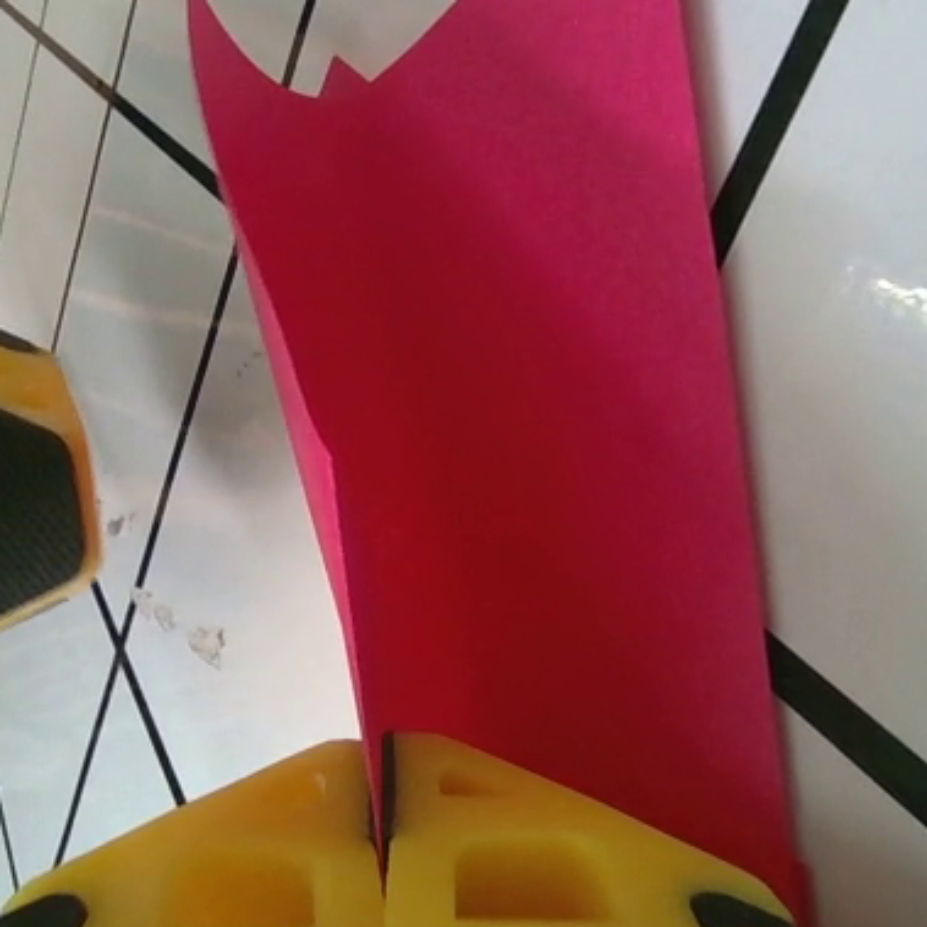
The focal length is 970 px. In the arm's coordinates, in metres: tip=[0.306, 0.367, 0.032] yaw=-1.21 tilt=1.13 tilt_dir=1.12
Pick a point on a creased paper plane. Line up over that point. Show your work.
Creased paper plane: at (536, 404)
Going straight down, the gripper lands at: (538, 779)
Error right in the image ≈ 0.009 m
Error up in the image ≈ 0.039 m
Image right, in the arm's axes = (cos(yaw), sin(yaw)) = (cos(-1.21), sin(-1.21)) = (0.353, -0.936)
Image up, in the arm's axes = (-sin(yaw), cos(yaw)) = (0.936, 0.353)
Move = error right · image right + error up · image up = 0.009 · (0.353, -0.936) + 0.039 · (0.936, 0.353) = (0.040, 0.005) m
Target = tip + move = (0.306, 0.367) + (0.040, 0.005) = (0.346, 0.372) m
Length of the move = √(0.040² + 0.005²) = 0.040 m
Already lined up (within 0.02 m)? 0.040 ≥ 0.02, so no
